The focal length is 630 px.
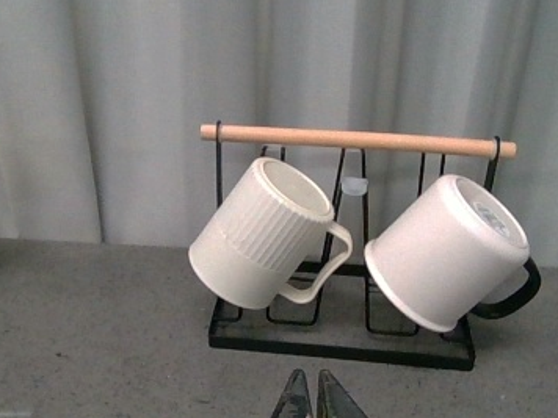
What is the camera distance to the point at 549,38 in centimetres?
60.4

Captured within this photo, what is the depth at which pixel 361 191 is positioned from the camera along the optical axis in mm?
466

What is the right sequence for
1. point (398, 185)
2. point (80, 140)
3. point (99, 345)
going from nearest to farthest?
point (99, 345)
point (398, 185)
point (80, 140)

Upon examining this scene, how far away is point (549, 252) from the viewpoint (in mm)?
683

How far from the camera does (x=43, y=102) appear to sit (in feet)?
1.981

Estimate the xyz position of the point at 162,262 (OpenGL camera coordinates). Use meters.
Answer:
(-0.124, -0.057, -0.656)

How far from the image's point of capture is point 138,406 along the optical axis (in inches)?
18.50

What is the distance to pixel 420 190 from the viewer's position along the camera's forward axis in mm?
558

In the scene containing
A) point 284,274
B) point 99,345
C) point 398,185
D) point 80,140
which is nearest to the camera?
point 284,274

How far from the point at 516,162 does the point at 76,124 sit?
17.83 inches

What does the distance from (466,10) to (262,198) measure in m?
0.268

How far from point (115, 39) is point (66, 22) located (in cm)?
4.6

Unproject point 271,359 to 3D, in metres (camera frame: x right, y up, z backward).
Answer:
(-0.006, -0.128, -0.526)

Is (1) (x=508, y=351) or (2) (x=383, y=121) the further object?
(2) (x=383, y=121)

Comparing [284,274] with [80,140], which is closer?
[284,274]

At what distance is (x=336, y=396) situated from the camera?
0.091m

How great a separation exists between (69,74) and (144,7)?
0.102 metres

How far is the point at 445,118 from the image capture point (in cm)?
61.7

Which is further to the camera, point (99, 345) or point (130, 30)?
point (130, 30)

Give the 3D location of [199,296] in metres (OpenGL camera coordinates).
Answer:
(-0.078, -0.086, -0.603)

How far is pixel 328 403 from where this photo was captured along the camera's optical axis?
3.47 inches

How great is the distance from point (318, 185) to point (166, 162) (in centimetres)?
17.6

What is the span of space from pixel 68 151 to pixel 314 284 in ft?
0.982
